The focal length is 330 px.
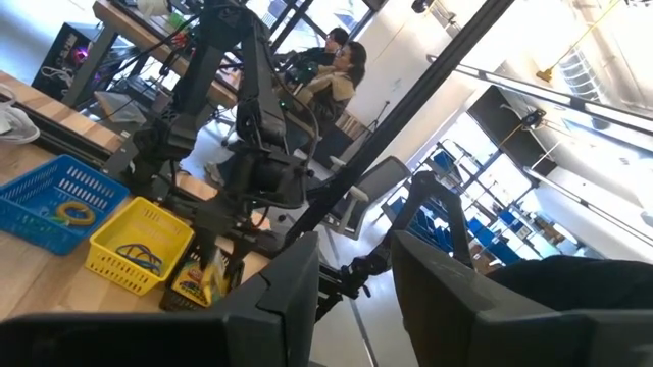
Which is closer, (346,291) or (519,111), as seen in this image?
(346,291)

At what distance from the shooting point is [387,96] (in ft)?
14.706

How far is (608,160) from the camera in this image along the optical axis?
3.758m

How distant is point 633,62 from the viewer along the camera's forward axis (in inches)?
108.85

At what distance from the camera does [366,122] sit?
4.590m

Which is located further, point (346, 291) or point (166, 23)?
point (166, 23)

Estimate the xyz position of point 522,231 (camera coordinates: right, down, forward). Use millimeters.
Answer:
(2801, 652, 4731)

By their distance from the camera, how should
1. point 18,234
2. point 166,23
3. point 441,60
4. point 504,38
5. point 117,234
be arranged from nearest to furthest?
1. point 18,234
2. point 117,234
3. point 441,60
4. point 166,23
5. point 504,38

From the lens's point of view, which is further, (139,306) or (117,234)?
(117,234)

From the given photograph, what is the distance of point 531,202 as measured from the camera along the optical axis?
4761mm

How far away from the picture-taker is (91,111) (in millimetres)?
2003

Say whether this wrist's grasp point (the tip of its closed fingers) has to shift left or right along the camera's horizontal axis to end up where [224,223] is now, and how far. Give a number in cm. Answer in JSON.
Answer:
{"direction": "left", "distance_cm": 15.6}

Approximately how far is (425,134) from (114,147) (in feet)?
13.876

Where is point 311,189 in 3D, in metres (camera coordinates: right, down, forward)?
(-0.039, 0.006, 0.763)

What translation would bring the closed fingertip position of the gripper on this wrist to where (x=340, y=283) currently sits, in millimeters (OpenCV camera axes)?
(23, 256, 826)

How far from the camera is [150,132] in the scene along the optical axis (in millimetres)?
632

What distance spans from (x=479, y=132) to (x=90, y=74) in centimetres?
441.7

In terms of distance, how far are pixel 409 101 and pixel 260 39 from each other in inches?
12.76

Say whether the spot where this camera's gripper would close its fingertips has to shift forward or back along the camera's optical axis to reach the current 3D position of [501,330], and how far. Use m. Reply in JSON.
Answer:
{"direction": "back", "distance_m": 0.058}

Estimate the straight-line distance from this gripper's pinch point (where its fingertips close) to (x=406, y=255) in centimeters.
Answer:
2.2

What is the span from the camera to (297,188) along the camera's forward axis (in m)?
0.502

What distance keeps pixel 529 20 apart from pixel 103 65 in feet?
11.619

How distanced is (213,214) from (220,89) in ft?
4.782

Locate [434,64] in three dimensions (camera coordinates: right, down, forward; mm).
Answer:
(219, -253, 683)

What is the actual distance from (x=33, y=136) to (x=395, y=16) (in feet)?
14.401

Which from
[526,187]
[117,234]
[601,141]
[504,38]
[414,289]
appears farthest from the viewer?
[526,187]

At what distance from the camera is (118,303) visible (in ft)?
1.538
